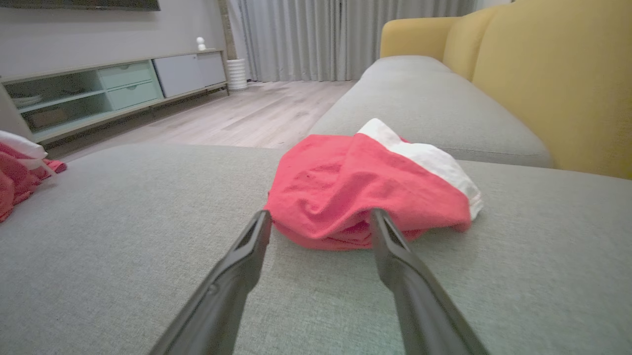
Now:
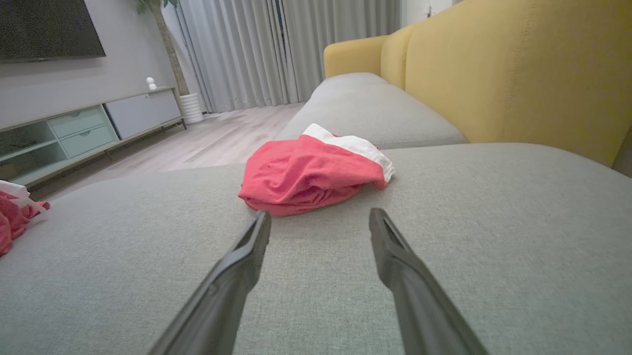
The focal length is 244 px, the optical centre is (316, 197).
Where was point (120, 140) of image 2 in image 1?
[165, 98]
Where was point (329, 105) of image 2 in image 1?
[384, 90]
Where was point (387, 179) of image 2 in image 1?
[472, 218]
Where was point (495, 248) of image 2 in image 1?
out of view
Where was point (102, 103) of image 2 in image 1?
[151, 59]
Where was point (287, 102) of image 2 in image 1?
[334, 79]
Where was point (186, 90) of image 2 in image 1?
[234, 55]
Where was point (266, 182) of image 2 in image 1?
[302, 203]
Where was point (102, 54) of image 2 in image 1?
[157, 8]
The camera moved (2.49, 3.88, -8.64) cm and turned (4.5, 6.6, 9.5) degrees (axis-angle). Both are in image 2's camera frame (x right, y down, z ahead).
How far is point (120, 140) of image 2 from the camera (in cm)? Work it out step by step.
Match in image 1: (165, 98)
Lens distortion: small
Corrected for the turn = (165, 98) rotated by (-4.5, -6.6, -9.5) degrees = (114, 142)
Parallax in x = 114 - 120 = -6 px, too small to triangulate
Estimated depth ≈ 208.7 cm
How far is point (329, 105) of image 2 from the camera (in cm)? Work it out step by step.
Match in image 1: (384, 90)
Lens distortion: small
Corrected for the turn = (384, 90) rotated by (-4.5, -6.6, -9.5) degrees = (337, 107)
Parallax in x = 337 - 329 = 8 px, too small to triangulate
Estimated depth ≈ 99.0 cm
